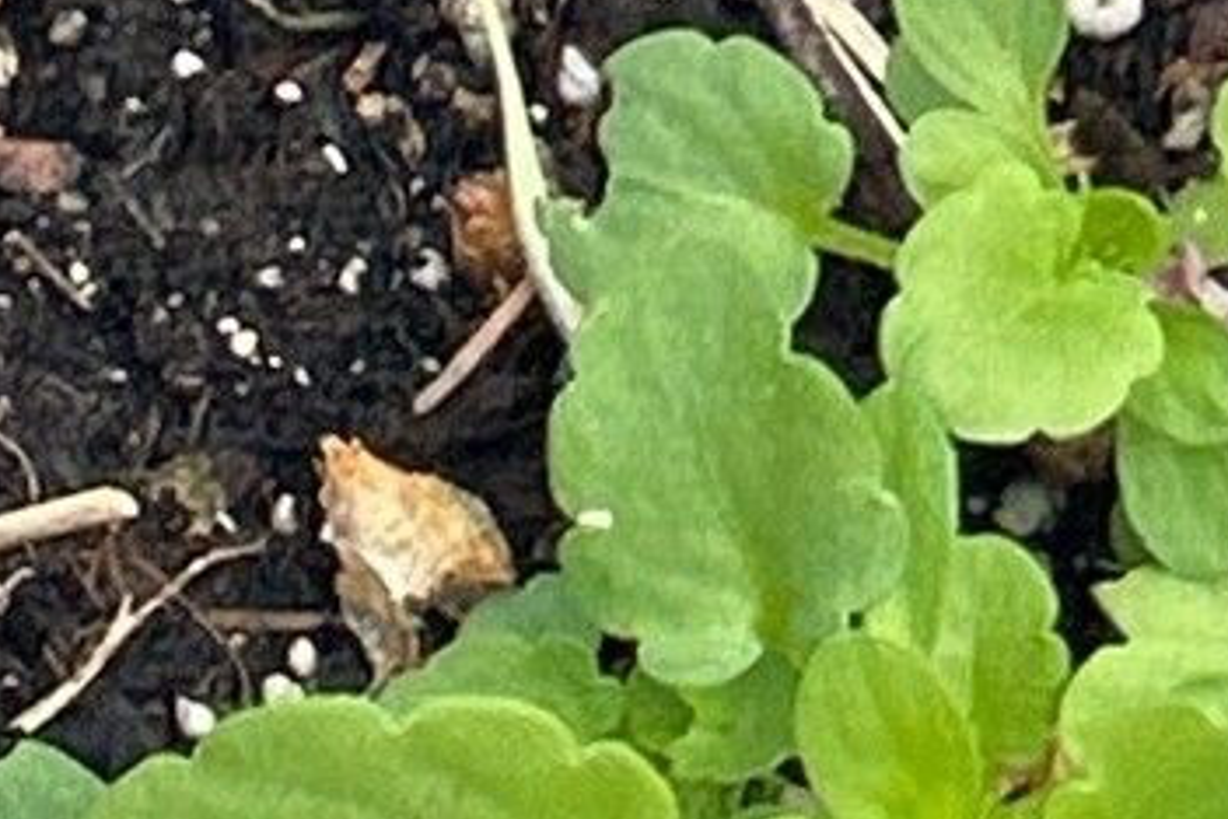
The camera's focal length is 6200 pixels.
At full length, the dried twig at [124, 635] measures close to 0.014 m.
